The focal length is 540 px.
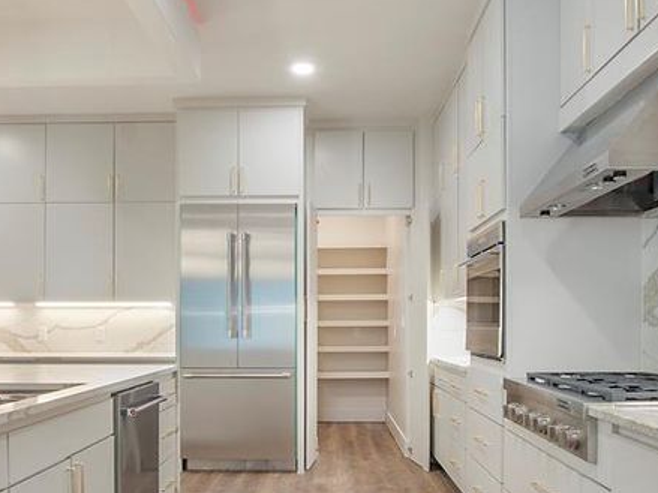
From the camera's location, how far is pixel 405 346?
15.8 ft

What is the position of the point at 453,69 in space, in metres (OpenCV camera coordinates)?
(0.84, -1.16, 3.90)

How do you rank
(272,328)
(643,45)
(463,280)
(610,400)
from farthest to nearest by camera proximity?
(272,328) → (463,280) → (643,45) → (610,400)

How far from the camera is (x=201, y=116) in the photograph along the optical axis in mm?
4344

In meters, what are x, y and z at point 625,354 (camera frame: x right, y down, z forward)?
(1.33, 0.50, 2.41)

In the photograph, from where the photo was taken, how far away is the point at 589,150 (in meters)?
2.01

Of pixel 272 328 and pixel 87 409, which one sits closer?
pixel 87 409

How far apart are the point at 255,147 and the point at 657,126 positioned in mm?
3005

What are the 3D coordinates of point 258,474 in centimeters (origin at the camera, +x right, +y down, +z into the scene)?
(-55, 178, 400)

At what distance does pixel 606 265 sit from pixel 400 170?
2.47 m

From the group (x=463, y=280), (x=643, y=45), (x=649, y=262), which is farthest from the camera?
(x=463, y=280)

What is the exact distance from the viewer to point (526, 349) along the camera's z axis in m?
2.43

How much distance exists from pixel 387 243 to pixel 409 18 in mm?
3552

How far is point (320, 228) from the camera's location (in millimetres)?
6742

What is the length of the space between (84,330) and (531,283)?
371 centimetres

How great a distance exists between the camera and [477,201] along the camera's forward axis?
9.98 feet

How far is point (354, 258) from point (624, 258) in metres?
4.42

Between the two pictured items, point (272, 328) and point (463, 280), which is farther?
point (272, 328)

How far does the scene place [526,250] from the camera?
250 cm

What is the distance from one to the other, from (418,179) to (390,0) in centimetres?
174

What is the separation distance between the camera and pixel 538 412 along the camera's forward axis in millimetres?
2026

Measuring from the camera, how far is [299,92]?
14.0ft
